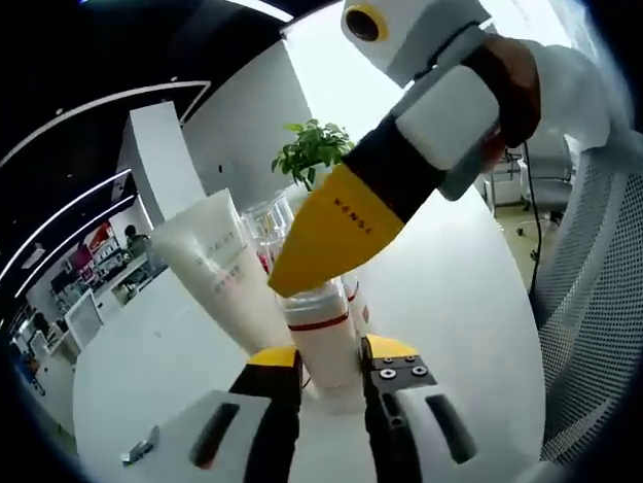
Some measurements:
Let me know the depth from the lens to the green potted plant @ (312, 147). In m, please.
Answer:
0.878
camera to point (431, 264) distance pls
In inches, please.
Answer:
10.7
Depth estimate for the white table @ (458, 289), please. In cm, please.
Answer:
21.2
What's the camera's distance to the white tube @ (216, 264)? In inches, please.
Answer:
4.3
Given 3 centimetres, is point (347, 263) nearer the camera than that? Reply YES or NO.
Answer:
NO
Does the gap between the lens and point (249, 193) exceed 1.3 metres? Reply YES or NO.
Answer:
YES
